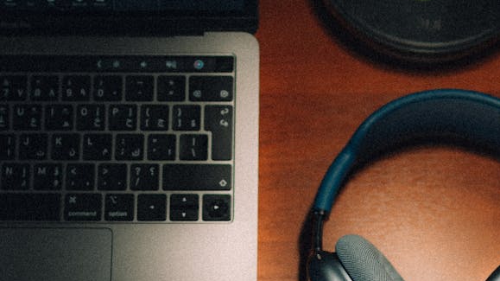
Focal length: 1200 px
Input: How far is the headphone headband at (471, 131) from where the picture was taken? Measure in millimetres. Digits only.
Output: 704
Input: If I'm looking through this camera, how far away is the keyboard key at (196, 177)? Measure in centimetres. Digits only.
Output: 67.7
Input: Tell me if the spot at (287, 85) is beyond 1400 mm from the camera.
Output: No
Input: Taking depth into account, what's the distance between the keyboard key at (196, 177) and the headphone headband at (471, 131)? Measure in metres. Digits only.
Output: 0.164
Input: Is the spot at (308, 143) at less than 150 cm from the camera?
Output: Yes
